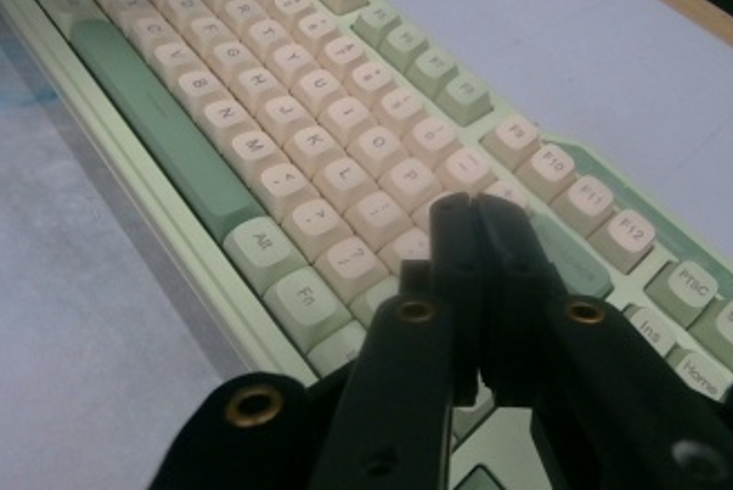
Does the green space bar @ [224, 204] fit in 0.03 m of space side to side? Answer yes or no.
yes
